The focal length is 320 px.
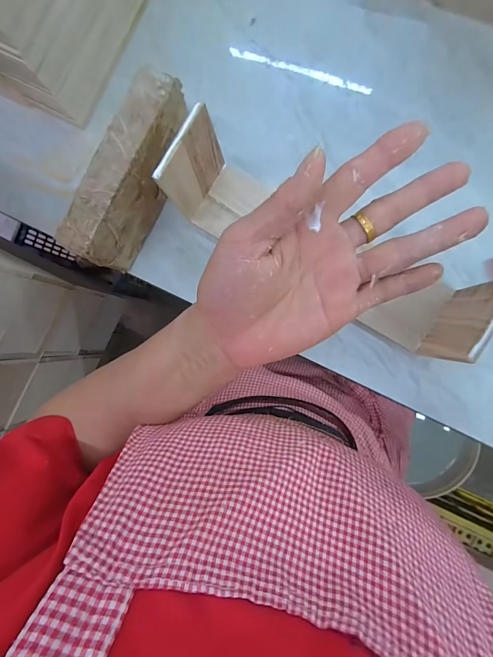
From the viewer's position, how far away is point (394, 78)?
0.406 m

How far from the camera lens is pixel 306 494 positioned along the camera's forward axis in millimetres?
206

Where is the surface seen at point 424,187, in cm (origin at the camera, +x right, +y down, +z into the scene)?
(10.3, -8.2, 18.8)

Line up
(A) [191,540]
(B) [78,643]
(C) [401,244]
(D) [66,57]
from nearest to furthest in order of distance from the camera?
(B) [78,643] → (A) [191,540] → (C) [401,244] → (D) [66,57]

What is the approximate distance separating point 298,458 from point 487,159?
426 millimetres

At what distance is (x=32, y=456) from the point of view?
0.220 m

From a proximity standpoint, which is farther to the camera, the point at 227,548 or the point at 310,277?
the point at 310,277

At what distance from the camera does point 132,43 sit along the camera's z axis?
0.439 metres

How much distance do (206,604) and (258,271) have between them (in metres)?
0.164

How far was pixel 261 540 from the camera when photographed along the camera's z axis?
180 millimetres

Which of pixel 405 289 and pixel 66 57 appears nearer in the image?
pixel 405 289

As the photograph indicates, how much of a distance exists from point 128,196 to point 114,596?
0.345 meters

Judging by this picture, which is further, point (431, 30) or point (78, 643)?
point (431, 30)

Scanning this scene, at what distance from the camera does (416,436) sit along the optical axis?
0.782 meters

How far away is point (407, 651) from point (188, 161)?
0.406 metres

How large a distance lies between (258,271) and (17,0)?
402mm

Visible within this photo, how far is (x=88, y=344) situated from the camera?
2.017 ft

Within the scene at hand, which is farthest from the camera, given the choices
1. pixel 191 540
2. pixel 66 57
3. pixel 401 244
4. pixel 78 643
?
pixel 66 57

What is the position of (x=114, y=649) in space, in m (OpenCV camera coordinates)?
(-0.052, 0.125, 0.127)

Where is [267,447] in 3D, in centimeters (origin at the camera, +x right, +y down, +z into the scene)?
(1.4, 8.2, 22.2)

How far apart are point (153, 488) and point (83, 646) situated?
0.226ft

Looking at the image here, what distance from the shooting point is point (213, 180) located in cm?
41.5

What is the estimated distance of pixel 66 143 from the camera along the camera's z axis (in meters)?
0.459
